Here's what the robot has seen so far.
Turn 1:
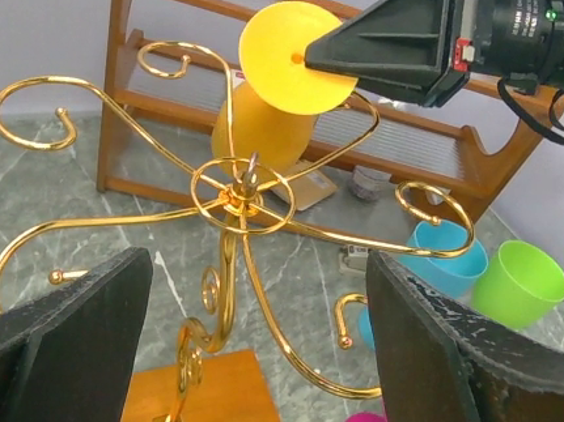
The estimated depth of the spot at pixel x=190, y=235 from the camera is 66.3 cm.
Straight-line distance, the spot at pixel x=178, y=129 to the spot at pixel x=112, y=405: 71.6 cm.
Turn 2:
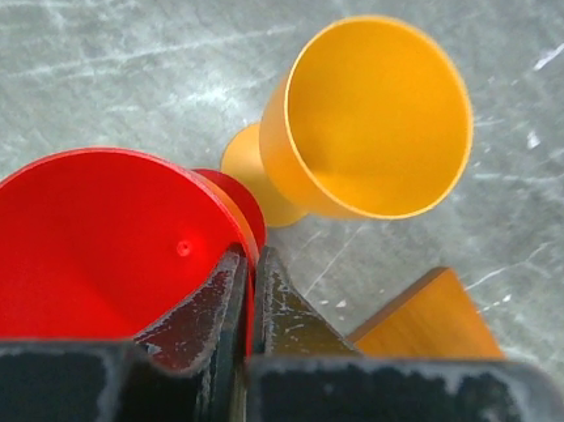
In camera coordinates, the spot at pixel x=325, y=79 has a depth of 24.7 cm.
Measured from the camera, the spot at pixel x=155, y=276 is 17.1 cm away.
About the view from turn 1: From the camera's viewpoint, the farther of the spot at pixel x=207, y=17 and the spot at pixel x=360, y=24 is the spot at pixel x=207, y=17.
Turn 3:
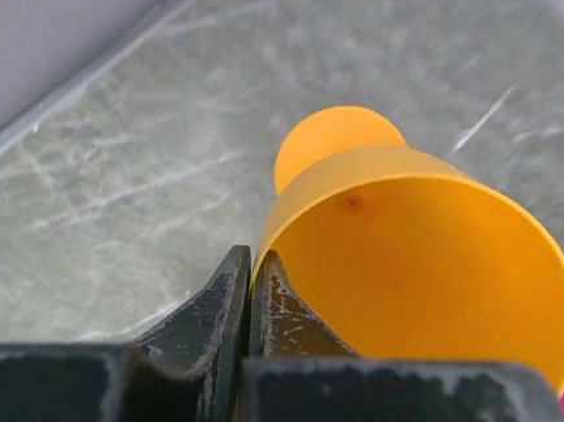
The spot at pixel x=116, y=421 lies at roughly 3.6 cm from the camera.
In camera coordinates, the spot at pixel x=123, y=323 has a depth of 41.2 cm.
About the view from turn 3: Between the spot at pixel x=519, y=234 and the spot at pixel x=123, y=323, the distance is 33.9 cm.
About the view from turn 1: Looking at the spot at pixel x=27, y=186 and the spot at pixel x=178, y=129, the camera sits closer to the spot at pixel x=27, y=186.
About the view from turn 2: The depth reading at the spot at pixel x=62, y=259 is 15.5 cm.
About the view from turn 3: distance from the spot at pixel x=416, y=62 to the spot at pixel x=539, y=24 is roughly 17.3 cm
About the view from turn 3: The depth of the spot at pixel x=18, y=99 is 41.1 cm.
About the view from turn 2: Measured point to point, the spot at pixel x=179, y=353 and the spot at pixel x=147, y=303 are 10.0 cm apart.
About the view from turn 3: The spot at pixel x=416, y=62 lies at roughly 52.1 cm from the camera.
